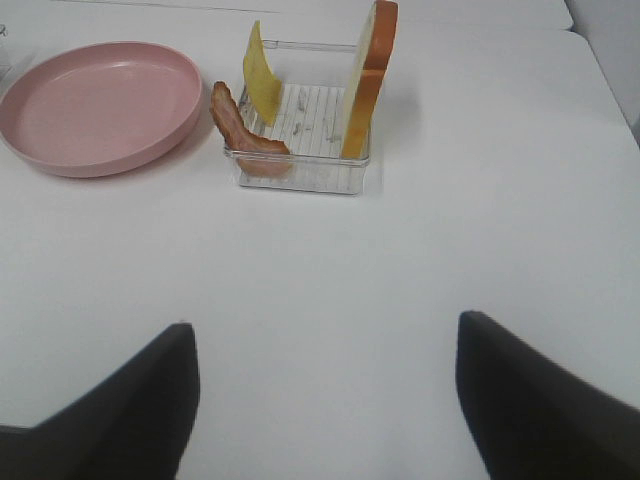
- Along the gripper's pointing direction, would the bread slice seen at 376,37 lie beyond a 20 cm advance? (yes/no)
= yes
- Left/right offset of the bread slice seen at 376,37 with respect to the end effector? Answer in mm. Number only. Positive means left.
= -53
